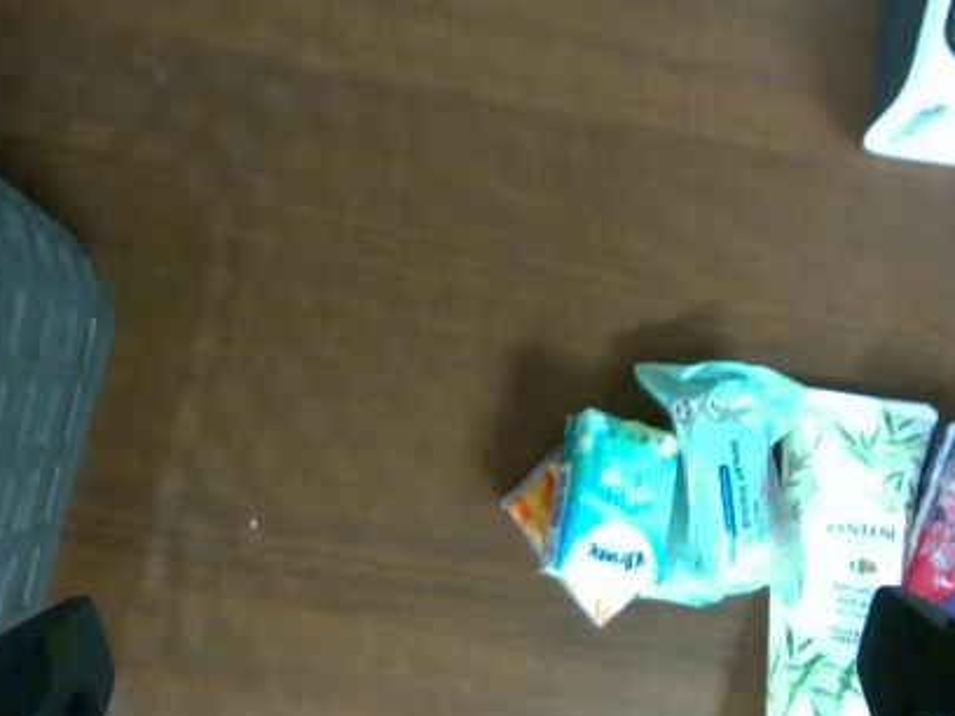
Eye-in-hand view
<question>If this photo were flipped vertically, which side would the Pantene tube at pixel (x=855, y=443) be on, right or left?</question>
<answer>right</answer>
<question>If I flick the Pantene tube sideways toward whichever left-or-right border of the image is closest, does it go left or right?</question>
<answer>right</answer>
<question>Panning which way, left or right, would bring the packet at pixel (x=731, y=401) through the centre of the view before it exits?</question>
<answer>right</answer>
